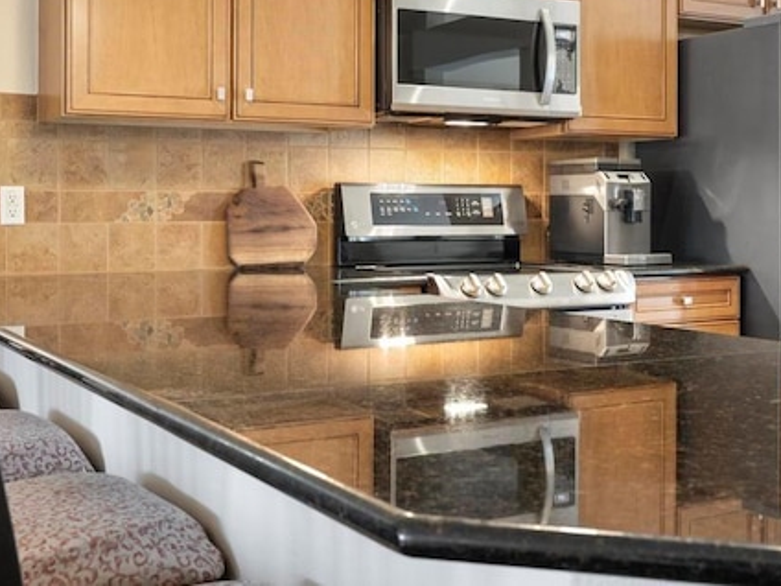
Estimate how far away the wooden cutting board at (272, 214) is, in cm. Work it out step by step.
Endpoints: (258, 160), (258, 269)
Real size ≈ 35.3 cm
Size in pixels = 269 - 160 = 109 px
Focal length ≈ 1060 px
Depth = focal length × real size / size in pixels = 1060 × 35.3 / 109 = 343.3 cm
